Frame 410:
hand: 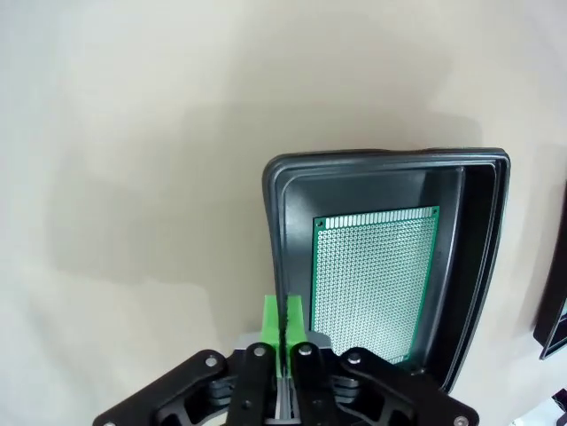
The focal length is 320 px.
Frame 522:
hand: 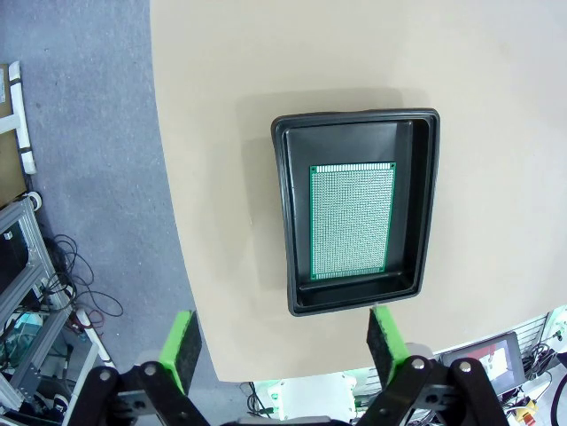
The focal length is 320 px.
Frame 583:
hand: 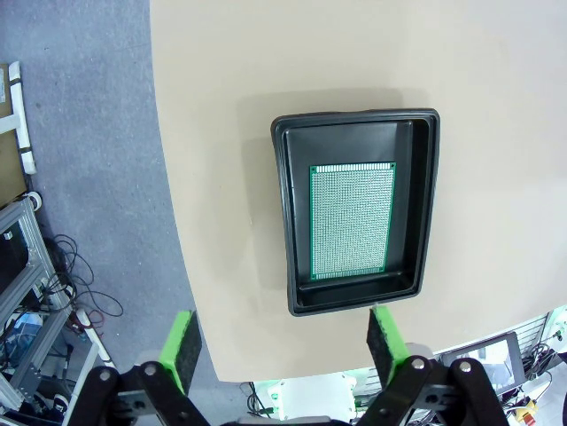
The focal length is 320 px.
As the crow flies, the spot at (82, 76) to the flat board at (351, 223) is 113.5 cm.
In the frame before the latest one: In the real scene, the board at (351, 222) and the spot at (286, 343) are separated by 17.4 cm, point to point.
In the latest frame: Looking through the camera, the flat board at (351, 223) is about 29.9 cm away.
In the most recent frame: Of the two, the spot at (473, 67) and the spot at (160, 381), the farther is the spot at (473, 67).
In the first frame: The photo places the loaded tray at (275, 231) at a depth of 11.3 cm.
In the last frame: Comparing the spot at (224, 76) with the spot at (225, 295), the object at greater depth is the spot at (225, 295).
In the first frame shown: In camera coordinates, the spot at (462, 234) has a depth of 16.6 cm.
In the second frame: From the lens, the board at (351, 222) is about 29.9 cm away.
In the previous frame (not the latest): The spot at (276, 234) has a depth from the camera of 30.1 cm.
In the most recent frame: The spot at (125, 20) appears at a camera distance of 85.4 cm.
